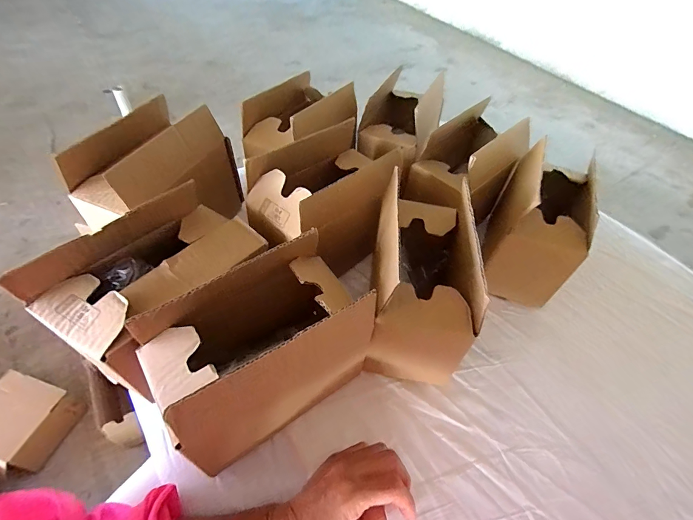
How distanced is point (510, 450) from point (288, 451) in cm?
23.2

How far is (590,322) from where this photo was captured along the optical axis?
480 mm

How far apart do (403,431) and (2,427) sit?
0.95m

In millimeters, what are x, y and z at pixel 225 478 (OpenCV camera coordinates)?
(-116, 210, 340)

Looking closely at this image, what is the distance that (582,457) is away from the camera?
1.221 ft

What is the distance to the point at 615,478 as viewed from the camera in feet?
1.19

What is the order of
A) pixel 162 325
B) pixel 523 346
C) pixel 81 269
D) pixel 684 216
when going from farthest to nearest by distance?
pixel 684 216
pixel 523 346
pixel 81 269
pixel 162 325

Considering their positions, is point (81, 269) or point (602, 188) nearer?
point (81, 269)

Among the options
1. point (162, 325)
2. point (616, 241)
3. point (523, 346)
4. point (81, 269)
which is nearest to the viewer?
point (162, 325)

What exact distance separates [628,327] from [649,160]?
233.1 cm

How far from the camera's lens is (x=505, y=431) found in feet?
1.27

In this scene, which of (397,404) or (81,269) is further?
(397,404)

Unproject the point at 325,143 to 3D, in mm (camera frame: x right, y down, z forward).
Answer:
(-27, -150, 454)

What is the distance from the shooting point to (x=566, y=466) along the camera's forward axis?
14.42 inches

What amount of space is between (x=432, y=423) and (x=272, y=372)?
211 millimetres

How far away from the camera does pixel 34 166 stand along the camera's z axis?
1358 mm

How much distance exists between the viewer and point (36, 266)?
0.28 meters

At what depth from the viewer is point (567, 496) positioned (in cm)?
35.0

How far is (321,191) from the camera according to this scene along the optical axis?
36.6 cm

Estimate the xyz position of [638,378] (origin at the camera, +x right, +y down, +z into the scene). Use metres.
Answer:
(0.352, 0.143, 0.426)

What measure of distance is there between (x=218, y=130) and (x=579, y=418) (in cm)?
56.7

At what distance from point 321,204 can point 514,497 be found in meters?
0.35

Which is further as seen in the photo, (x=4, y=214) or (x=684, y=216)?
(x=684, y=216)
